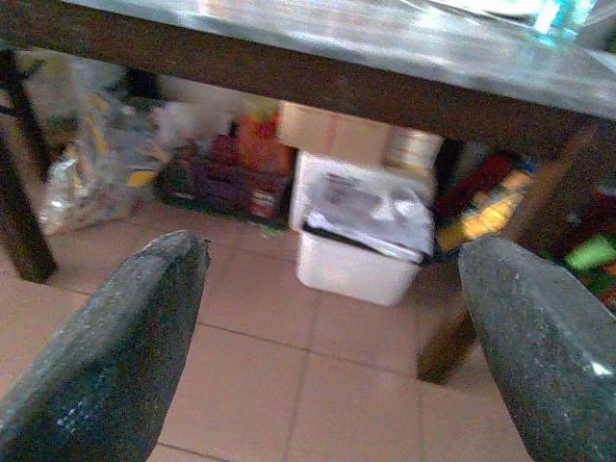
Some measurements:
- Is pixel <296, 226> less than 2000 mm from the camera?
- Yes
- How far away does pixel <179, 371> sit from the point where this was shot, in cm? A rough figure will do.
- 8 cm
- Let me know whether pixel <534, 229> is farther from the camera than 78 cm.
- No
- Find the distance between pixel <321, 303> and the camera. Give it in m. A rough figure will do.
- 1.03 m
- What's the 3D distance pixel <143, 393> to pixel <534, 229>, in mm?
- 644 mm
